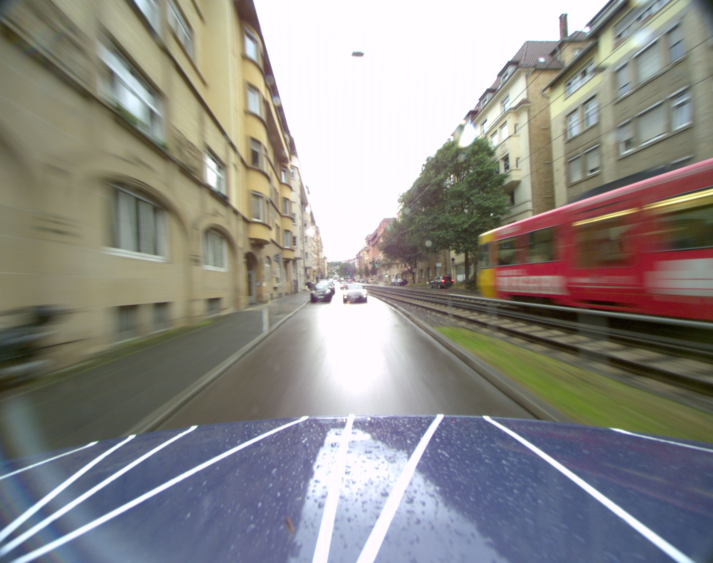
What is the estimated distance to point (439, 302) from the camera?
15.1 metres

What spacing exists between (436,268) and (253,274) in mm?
37387

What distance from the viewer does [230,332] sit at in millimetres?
8299

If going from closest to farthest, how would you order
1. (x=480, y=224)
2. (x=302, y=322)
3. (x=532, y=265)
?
(x=532, y=265)
(x=302, y=322)
(x=480, y=224)

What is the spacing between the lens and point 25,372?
12.4ft

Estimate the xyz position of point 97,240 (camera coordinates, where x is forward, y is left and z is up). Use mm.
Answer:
(5293, 5326, 830)

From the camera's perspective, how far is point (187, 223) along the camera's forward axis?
8.41 m

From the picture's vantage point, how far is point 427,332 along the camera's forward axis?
7.32m

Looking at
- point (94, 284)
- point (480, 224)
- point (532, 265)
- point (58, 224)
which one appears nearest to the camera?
point (58, 224)

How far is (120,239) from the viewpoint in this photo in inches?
296

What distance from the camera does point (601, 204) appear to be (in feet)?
22.2

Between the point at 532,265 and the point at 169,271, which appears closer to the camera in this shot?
the point at 169,271

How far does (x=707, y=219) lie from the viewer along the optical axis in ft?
16.3

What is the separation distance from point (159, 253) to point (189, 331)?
252cm

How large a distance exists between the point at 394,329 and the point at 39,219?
26.5 ft

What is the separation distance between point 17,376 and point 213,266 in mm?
8296

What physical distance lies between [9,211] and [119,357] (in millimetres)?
3141

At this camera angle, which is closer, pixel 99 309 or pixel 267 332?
pixel 99 309

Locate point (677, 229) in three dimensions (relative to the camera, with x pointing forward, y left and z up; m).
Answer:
(5.30, -6.33, 1.03)

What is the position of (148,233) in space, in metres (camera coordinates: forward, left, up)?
(7.45, 5.99, 1.38)

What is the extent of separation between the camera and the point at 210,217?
9.92 meters

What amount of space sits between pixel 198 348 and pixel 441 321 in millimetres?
7714

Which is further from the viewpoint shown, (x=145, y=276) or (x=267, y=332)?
(x=267, y=332)
